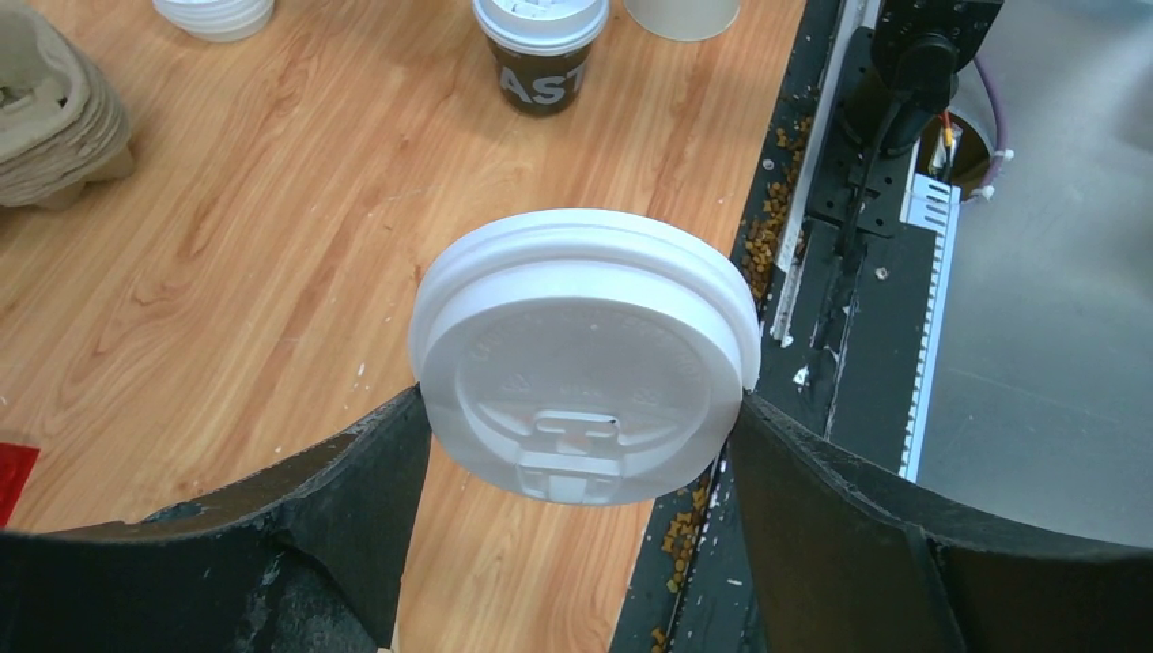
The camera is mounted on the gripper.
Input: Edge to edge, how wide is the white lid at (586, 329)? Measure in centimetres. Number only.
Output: 7.8
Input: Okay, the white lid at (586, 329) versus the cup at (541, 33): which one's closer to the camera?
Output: white lid
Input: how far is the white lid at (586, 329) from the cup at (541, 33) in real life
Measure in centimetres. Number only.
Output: 31.4
